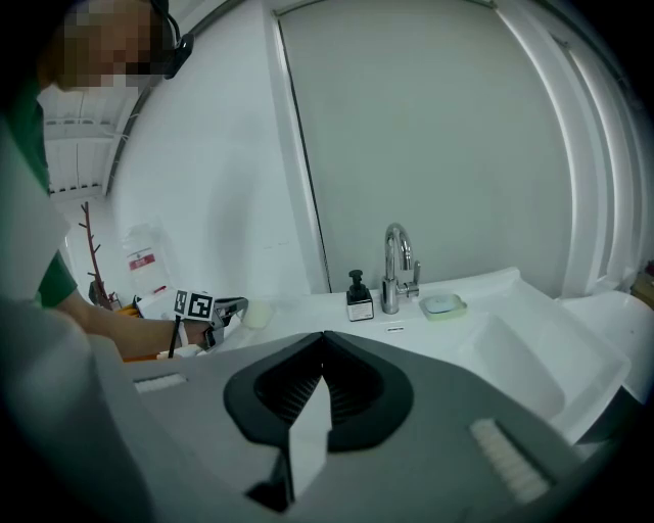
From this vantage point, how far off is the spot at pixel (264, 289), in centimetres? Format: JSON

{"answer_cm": 63.5}

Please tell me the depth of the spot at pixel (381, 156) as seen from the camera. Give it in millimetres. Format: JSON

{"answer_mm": 450}

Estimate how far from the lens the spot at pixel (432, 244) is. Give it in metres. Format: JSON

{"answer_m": 0.500}

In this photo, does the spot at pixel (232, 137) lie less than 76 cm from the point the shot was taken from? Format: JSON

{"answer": true}

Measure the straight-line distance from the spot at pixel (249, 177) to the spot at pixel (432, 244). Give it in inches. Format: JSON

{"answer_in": 28.0}

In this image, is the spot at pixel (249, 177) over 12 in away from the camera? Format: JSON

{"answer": true}

